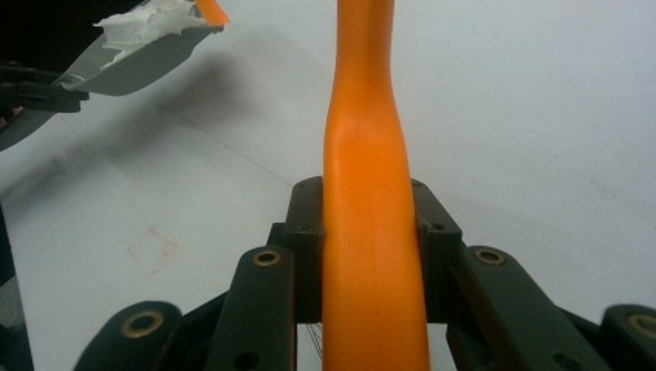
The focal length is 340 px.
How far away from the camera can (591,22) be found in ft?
0.80

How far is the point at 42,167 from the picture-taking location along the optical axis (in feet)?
1.27

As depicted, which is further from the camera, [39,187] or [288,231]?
[39,187]

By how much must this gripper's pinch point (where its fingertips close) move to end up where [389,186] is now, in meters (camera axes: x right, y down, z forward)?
(0.007, -0.006, -0.027)

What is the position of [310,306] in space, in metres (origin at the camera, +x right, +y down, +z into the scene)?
(-0.004, 0.028, 0.078)

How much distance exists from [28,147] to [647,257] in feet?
1.98

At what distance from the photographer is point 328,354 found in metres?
0.07

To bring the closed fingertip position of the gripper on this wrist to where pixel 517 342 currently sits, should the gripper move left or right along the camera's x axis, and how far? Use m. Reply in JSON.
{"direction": "right", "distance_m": 0.019}

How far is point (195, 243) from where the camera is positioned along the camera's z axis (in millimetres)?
241

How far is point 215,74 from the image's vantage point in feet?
1.27

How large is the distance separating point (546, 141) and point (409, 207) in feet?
0.53

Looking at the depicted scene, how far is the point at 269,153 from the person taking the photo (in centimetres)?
27.3

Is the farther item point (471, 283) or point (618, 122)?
point (618, 122)

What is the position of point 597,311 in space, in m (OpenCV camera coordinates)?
(0.115, 0.054, 0.142)

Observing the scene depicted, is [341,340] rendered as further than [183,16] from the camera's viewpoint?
No

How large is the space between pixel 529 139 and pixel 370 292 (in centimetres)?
18.1

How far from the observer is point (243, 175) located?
26.8 cm

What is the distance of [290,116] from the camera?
0.29 m

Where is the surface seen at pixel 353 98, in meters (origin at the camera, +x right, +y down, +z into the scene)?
(0.008, -0.026, 0.100)

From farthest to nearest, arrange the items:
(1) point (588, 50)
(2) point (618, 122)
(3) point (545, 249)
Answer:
(1) point (588, 50) > (2) point (618, 122) > (3) point (545, 249)

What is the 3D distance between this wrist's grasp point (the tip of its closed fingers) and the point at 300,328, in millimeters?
99

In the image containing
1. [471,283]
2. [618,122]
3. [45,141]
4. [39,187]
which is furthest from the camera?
[45,141]

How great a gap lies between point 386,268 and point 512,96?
20.6cm

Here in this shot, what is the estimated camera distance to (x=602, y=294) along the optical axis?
0.14 meters

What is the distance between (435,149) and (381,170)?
14.7cm

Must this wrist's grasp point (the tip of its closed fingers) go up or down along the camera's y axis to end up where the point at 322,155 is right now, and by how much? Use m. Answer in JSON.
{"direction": "up", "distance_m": 0.029}

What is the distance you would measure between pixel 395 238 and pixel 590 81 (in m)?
0.22
